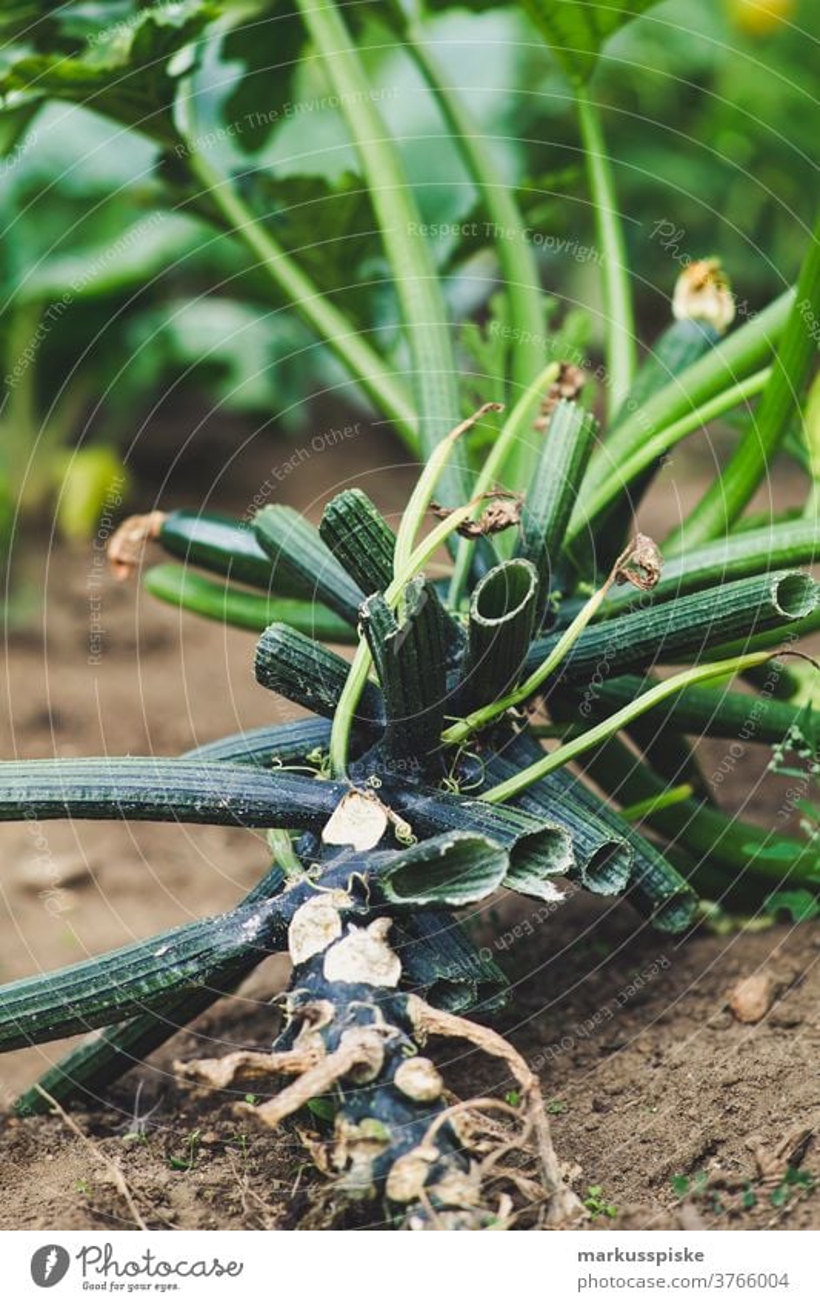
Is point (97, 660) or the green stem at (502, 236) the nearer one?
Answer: the green stem at (502, 236)
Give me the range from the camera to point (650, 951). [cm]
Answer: 105.4 centimeters
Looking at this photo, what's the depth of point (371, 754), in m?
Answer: 0.896 meters
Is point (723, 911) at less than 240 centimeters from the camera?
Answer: yep
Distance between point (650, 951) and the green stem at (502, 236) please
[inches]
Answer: 16.8 inches
